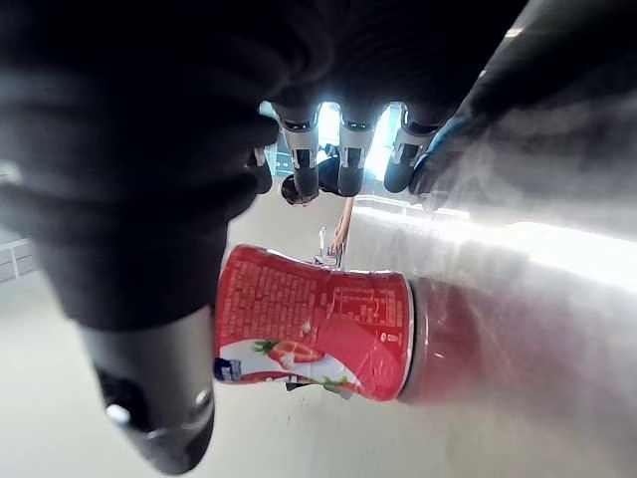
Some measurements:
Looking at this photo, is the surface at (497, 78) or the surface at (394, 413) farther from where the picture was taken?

The surface at (394, 413)

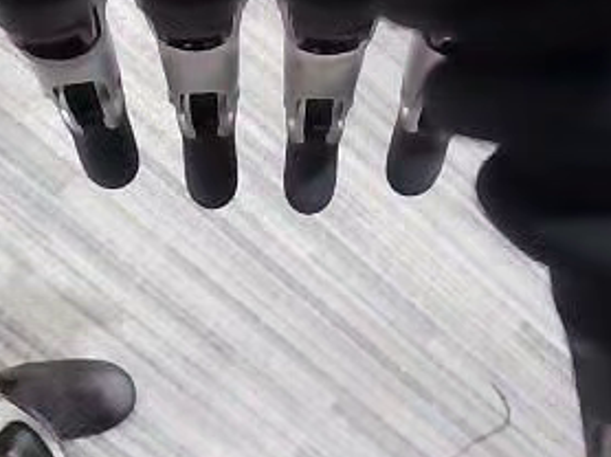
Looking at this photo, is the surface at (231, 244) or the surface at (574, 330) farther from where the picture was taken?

The surface at (231, 244)

